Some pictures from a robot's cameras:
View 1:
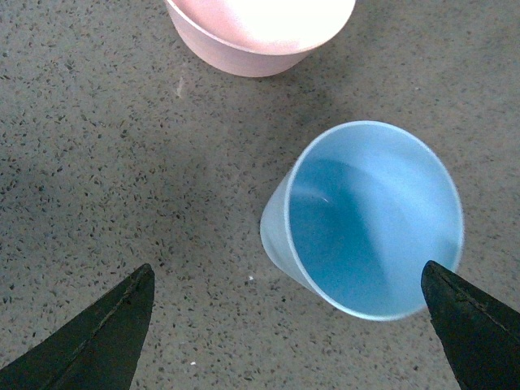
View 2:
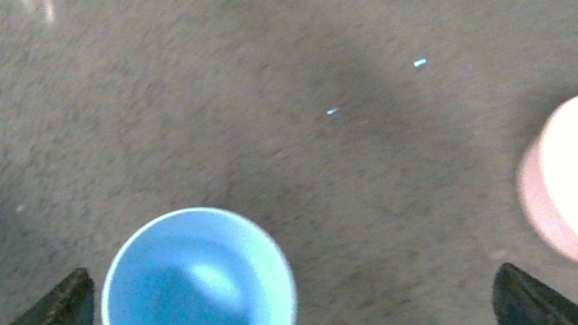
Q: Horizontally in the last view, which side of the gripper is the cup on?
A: left
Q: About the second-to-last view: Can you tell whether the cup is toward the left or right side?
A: right
